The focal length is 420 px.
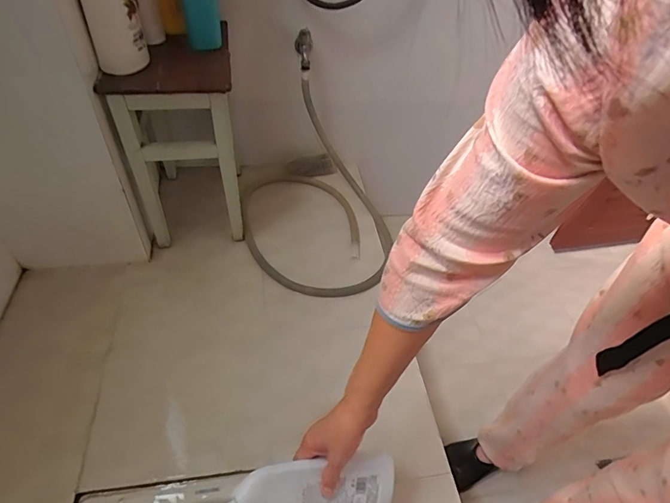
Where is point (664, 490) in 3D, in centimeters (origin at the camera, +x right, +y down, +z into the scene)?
(43.1, 31.1, 54.5)

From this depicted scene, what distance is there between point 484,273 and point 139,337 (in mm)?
691

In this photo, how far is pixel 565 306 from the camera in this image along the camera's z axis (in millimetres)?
1154

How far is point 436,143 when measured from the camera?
140.7 cm

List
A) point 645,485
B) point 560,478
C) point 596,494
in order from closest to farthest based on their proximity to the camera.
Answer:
point 645,485 < point 596,494 < point 560,478

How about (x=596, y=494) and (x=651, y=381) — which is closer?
(x=651, y=381)

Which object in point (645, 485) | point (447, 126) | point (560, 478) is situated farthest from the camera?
point (447, 126)

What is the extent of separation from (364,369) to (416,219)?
0.188 m

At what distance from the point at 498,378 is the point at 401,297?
32.44 inches

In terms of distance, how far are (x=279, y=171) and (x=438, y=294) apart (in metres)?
0.886

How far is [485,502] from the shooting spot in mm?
907

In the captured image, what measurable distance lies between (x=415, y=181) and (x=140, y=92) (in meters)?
0.924

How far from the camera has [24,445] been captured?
2.307 ft

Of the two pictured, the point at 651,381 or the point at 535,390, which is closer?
the point at 651,381

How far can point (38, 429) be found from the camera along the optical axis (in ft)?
2.375

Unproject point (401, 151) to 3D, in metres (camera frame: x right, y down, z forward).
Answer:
(0.220, -0.328, 1.375)

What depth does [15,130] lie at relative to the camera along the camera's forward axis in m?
0.772

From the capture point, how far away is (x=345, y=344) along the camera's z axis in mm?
862

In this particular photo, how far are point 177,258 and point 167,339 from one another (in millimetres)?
237

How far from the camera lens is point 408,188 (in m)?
1.417

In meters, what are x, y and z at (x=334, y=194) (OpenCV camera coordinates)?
(-0.001, -0.161, 1.187)

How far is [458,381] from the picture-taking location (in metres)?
1.082
